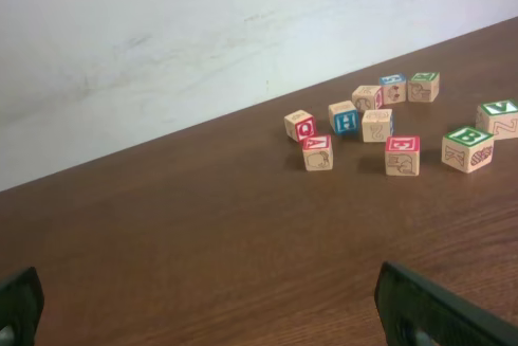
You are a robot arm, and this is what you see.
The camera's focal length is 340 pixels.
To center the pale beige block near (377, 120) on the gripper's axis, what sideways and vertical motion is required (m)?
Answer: right by 0.196 / down by 0.061
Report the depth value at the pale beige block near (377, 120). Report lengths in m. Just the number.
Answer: 0.403
